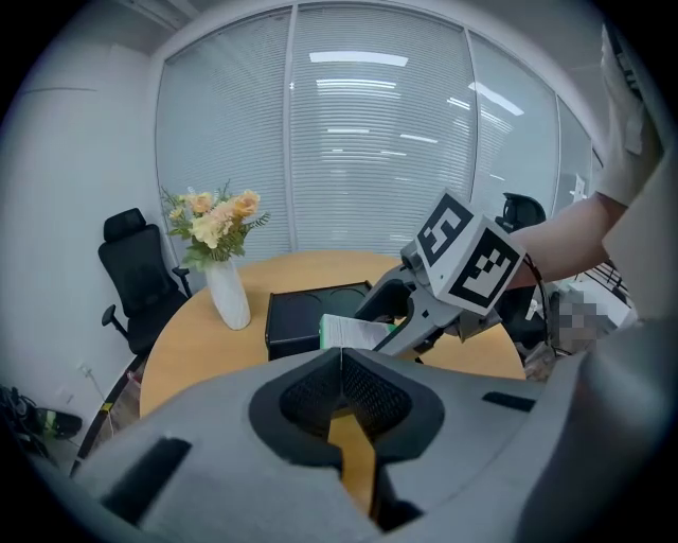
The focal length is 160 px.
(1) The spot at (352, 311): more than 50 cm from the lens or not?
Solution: No.
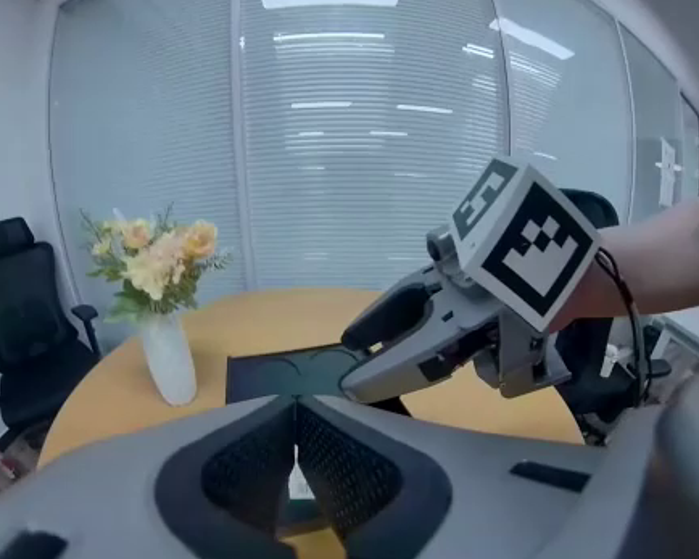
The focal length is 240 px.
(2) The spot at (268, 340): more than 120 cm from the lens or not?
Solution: No.
